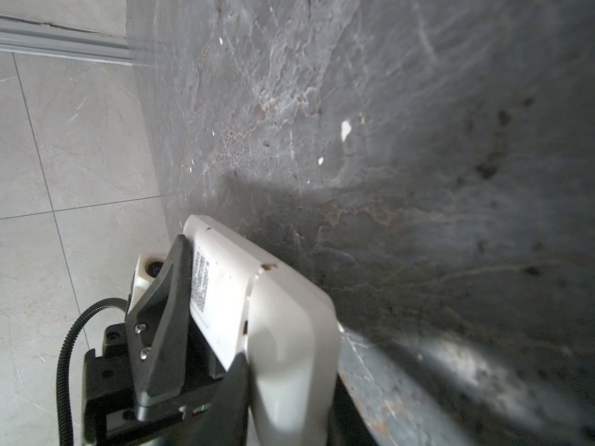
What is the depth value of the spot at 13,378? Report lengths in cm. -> 41.1 cm
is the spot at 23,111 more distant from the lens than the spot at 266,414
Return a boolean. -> true
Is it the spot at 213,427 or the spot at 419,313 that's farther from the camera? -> the spot at 419,313
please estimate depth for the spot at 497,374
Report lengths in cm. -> 6.7 cm
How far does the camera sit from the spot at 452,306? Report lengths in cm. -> 7.2 cm
